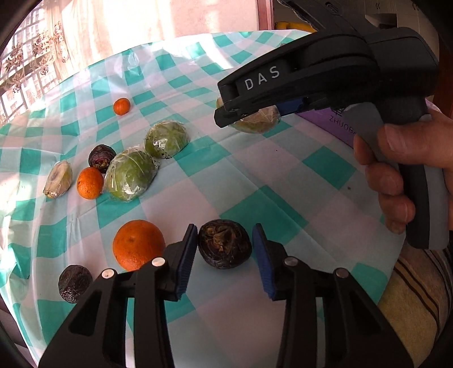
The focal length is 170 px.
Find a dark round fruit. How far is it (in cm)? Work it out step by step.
Location: (224, 242)
Edges: (225, 219), (225, 269)
Apparent size = 269 - 219 = 50 px
True size ≈ 3.4 cm
Depth = focal length × true size / apparent size = 170 × 3.4 / 50 = 11.6 cm
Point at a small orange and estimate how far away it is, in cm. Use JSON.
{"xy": [139, 242], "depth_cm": 10.0}
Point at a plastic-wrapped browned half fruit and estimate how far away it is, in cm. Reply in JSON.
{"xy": [263, 120], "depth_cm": 15.1}
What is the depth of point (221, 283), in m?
0.109
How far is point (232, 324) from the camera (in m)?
0.088
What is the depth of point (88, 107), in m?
0.334
